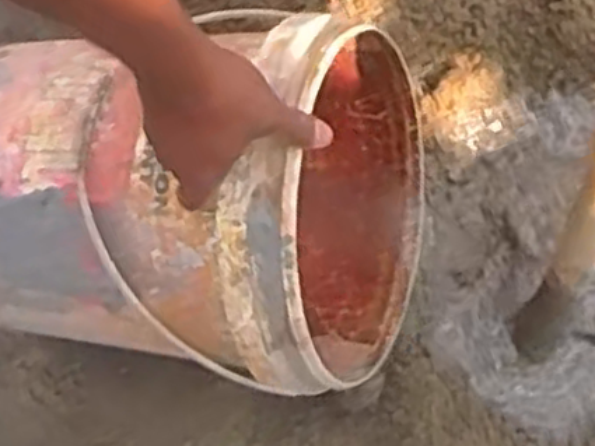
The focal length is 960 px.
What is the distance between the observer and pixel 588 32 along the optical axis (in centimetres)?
94.5

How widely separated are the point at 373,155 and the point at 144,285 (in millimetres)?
296

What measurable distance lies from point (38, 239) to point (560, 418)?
0.547m

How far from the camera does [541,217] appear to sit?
3.293 ft

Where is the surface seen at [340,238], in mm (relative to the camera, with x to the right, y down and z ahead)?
(42, 15, 931)

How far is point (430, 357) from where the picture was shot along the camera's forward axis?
3.196 feet

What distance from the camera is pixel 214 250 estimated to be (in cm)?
69.7

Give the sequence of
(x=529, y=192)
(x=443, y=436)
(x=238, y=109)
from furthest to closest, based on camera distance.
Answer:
(x=529, y=192) > (x=443, y=436) > (x=238, y=109)

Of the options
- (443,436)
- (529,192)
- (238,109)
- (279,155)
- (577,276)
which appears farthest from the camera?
(529,192)

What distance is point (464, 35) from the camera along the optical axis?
967 mm

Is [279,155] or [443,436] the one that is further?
[443,436]

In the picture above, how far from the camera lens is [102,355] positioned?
3.246 feet

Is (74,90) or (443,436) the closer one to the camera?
(74,90)

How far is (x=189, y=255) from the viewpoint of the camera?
718mm

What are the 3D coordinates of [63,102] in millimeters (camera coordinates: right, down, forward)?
(-185, -96, 781)

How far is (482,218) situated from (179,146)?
0.495 m

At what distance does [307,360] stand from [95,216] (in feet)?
0.625

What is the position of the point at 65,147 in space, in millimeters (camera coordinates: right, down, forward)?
(-179, -59, 761)

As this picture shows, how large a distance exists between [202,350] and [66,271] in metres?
0.123

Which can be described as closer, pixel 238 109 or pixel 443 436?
pixel 238 109

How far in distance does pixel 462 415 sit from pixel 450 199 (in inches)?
8.68

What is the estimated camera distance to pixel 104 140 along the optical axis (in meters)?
0.749

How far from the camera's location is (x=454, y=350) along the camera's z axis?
0.989 meters
